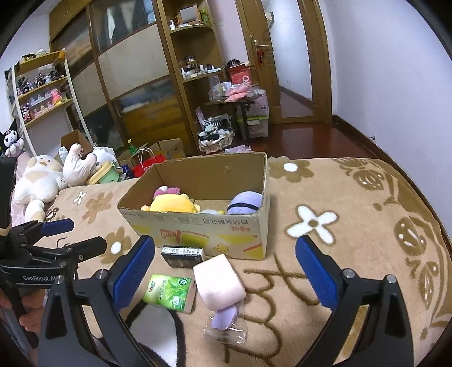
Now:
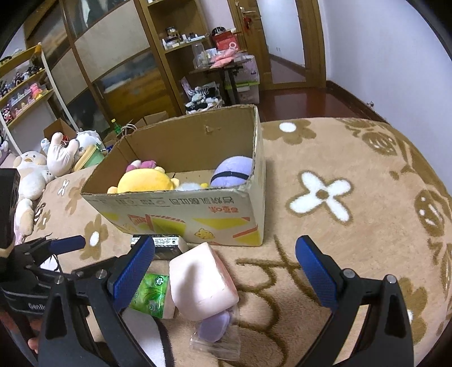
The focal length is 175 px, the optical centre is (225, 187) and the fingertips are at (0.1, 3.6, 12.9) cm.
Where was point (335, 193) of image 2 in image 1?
[324, 222]
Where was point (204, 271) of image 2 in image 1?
[222, 273]
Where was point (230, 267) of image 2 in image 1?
[239, 275]
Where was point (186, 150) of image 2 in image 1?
[207, 183]
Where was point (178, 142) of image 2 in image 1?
[201, 175]
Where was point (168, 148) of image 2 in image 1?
[192, 179]
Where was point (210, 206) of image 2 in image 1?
[231, 226]
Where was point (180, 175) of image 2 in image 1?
[200, 202]
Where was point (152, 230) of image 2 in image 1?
[177, 243]
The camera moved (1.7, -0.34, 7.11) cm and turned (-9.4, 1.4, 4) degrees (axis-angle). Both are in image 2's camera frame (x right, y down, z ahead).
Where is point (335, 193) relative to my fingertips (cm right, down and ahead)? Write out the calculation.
In image 1: (324, 222)
Lens distortion: noticeable, but triangulation still works here
Corrected for the turn = (324, 222) rotated by (9.4, -1.4, -4) degrees = (318, 186)
Parallax in x = 318 − 335 = -17 px
Pixels from centre = 318 − 225 = 93 px
Depth = (focal length × move right − pixels from centre × move ahead) / parallax = (175 × 1.7 − 93 × 7.11) / (-17) = (297.5 − 661.23) / (-17) = -363.73 / (-17) = 21.4 cm
Right of the camera ≈ 15.8 cm
Down from the camera ≈ 0.9 cm
From the fingertips = (right, down, depth) − fingertips = (15.8, 0.9, 21.4) − (0.1, 3.6, 12.9) = (15.7, -2.7, 8.5) cm
Between the fingers? no
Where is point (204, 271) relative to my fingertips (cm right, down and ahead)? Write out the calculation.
In image 1: (222, 273)
Lens distortion: small
Corrected for the turn = (222, 273) rotated by (9.4, -1.4, -4) degrees = (223, 240)
Parallax in y = 240 − 271 = -31 px
Pixels from centre = 240 − 187 = 53 px
Depth = (focal length × move down − pixels from centre × move ahead) / parallax = (175 × (-0.34) − 53 × 7.11) / (-31) = (-59.5 − 376.83) / (-31) = -436.33 / (-31) = 14.1 cm
Right of the camera ≈ -1.9 cm
Down from the camera ≈ 7.4 cm
From the fingertips = (right, down, depth) − fingertips = (-1.9, 7.4, 14.1) − (0.1, 3.6, 12.9) = (-2.0, 3.8, 1.2) cm
Between the fingers? no
